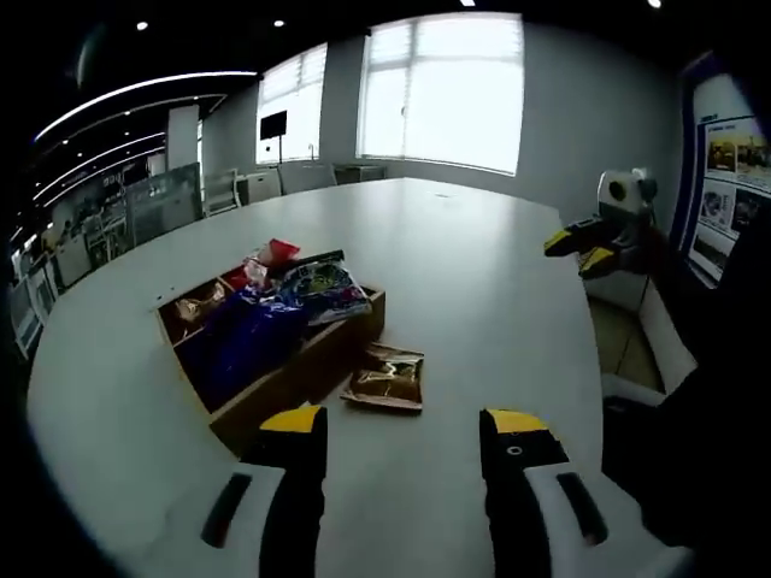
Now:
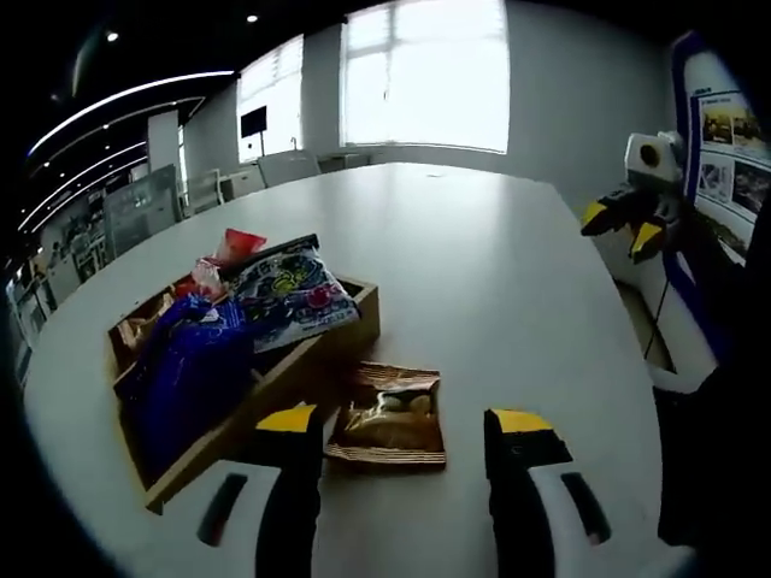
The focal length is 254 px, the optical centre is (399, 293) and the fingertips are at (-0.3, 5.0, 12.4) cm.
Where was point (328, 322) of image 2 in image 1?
[352, 311]
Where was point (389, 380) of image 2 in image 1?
[388, 355]
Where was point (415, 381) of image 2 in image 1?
[406, 357]
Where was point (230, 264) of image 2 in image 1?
[274, 266]
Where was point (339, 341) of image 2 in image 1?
[356, 327]
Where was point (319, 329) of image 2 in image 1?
[346, 315]
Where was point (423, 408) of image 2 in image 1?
[409, 374]
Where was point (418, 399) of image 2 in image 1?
[407, 369]
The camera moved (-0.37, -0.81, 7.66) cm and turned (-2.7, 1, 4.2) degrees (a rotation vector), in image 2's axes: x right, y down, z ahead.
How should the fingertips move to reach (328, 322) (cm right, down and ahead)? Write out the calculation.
In image 1: (352, 311)
Lens distortion: small
With the camera's turn undone = (352, 311) rotated by (2.7, -1, -4.2) degrees = (349, 303)
Parallax in x = 349 − 328 = 21 px
Pixels from centre = 349 − 399 = -50 px
Depth = (focal length × move right − pixels from centre × move ahead) / parallax = (254 × (-0.37) − (-50) × 7.66) / 21 = (-93.98 − (-383)) / 21 = 289.02 / 21 = 13.8 cm
Right of the camera = (x − centre x) × depth / focal length = (328 − 399) × 13.8 / 254 = -3.9 cm
Down from the camera = (y − centre y) × depth / focal length = (322 − 293) × 13.8 / 254 = 1.6 cm
Offset = (right, down, depth) − fingertips = (-3.9, 1.6, 13.8) − (-0.3, 5.0, 12.4) = (-3.6, -3.4, 1.4) cm
Between the fingers? no
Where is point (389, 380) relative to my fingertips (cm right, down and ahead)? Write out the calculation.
In image 1: (388, 355)
Lens distortion: small
With the camera's turn undone = (388, 355) rotated by (2.7, -1, -4.2) degrees = (388, 343)
Parallax in y = 343 − 380 = -37 px
Pixels from centre = 343 − 293 = 50 px
Depth = (focal length × move down − pixels from centre × move ahead) / parallax = (254 × (-0.81) − 50 × 7.66) / (-37) = (-205.74 − 383) / (-37) = -588.74 / (-37) = 15.9 cm
Right of the camera ≈ -0.7 cm
Down from the camera ≈ 5.7 cm
Offset = (right, down, depth) − fingertips = (-0.7, 5.7, 15.9) − (-0.3, 5.0, 12.4) = (-0.4, 0.7, 3.5) cm
Between the fingers? no
